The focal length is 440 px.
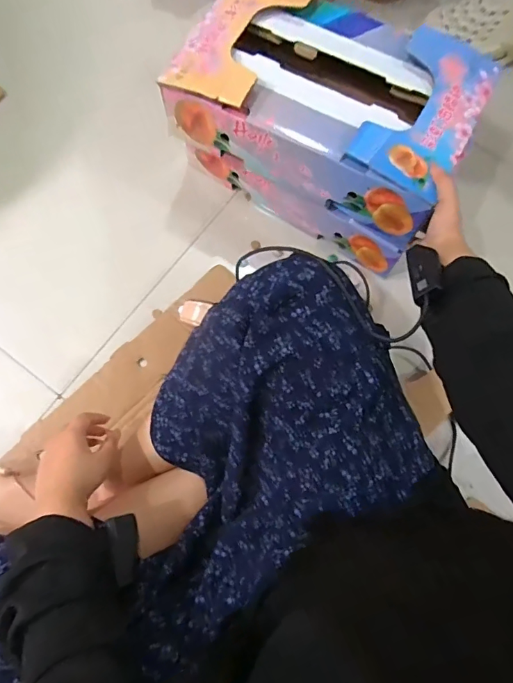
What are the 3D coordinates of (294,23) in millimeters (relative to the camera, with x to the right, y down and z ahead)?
(52, -436, 628)

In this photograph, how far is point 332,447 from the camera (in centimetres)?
46.1

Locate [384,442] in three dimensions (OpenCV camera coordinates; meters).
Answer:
(0.136, 0.108, 0.462)

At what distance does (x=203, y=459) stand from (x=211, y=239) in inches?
16.19

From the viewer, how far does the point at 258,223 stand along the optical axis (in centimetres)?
76.9

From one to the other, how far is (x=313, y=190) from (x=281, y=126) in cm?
9.8

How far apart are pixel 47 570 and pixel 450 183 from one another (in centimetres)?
60.5

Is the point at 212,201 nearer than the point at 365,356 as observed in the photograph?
No

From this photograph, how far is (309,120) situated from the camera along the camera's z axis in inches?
23.12

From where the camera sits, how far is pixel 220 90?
0.586 m

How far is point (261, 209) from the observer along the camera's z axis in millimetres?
764

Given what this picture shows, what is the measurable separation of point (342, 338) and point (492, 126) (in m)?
0.613

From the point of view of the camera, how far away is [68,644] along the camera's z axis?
0.348 m

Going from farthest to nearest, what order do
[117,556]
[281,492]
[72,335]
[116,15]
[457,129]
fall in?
[116,15] → [72,335] → [457,129] → [281,492] → [117,556]

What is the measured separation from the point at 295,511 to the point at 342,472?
0.220ft

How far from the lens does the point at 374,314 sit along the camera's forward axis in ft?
2.338

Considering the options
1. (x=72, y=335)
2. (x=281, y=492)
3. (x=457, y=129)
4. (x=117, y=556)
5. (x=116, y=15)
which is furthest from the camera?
(x=116, y=15)

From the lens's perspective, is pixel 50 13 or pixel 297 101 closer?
pixel 297 101

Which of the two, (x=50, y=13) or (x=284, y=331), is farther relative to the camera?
(x=50, y=13)

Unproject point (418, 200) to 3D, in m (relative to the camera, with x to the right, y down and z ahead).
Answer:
(0.205, -0.177, 0.568)

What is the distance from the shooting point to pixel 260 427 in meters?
0.504

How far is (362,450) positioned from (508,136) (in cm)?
68.9

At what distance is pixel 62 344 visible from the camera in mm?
725
